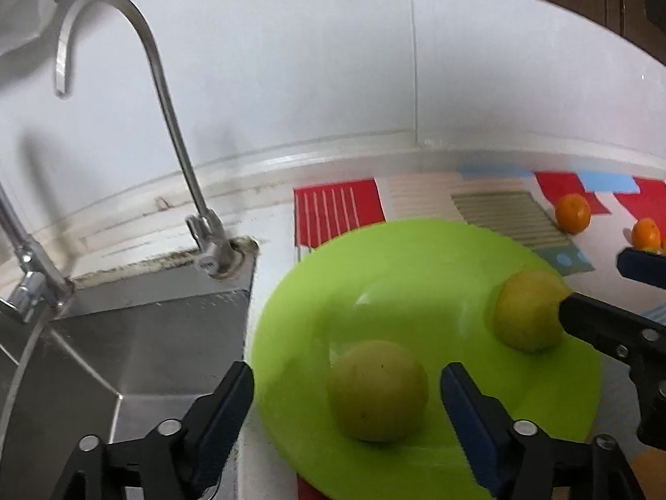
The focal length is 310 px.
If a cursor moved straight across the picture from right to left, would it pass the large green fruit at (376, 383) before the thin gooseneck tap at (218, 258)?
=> Yes
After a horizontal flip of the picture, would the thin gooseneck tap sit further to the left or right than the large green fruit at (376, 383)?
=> Right
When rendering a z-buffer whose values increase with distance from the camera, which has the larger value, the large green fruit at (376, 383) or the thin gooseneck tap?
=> The thin gooseneck tap
